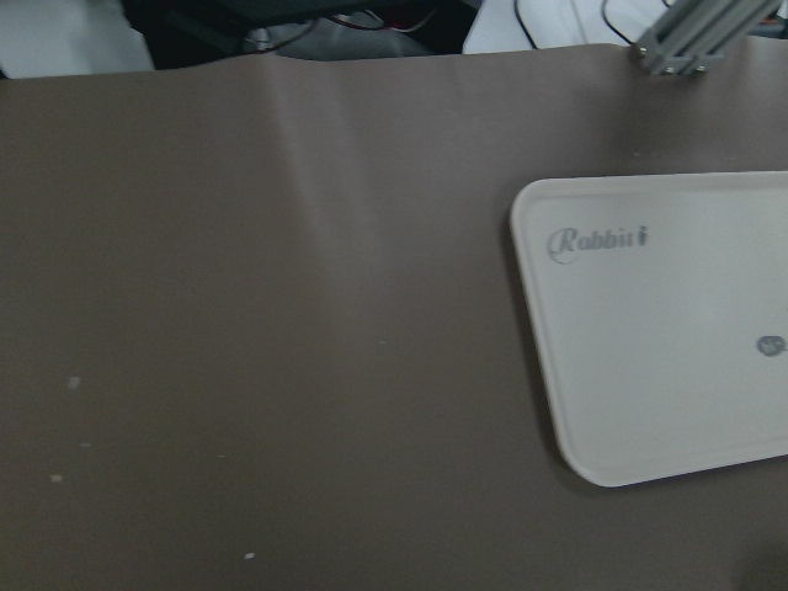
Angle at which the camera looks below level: 72 deg
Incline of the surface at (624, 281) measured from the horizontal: 0 deg
